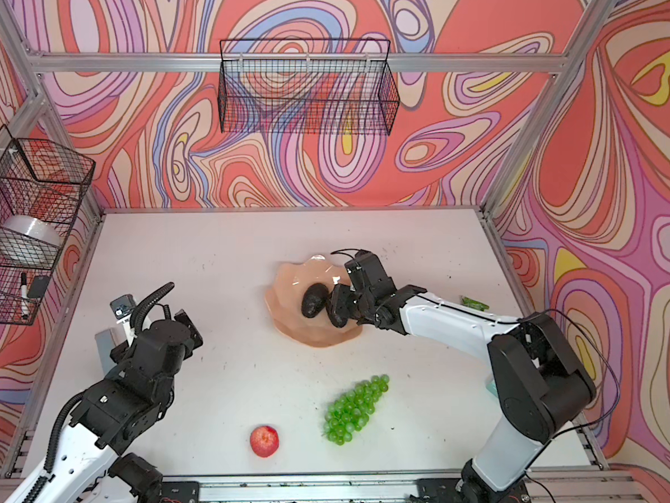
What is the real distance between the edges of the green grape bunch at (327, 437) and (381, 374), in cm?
18.6
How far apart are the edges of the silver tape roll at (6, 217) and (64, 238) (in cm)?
10.7
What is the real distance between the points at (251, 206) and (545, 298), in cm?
83.4
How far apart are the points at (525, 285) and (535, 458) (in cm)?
66.7
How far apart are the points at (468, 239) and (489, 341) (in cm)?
75.9
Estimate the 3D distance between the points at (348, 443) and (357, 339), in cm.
21.2
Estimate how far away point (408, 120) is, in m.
1.05
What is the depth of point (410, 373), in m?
0.92
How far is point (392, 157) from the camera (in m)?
1.16
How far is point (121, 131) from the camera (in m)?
1.07
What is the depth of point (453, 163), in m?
1.17
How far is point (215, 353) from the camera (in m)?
0.94
